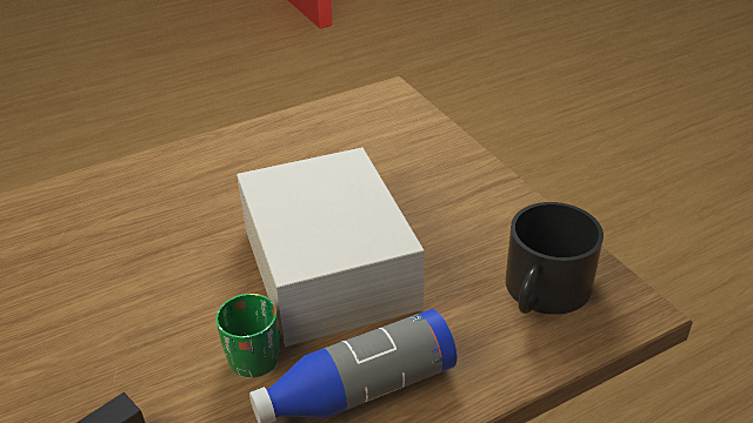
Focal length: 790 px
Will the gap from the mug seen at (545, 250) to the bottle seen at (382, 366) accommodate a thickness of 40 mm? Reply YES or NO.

YES

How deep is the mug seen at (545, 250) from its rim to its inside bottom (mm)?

69 mm

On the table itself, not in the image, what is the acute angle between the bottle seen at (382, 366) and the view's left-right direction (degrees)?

25°

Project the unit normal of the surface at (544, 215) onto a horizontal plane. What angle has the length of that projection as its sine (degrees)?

90°

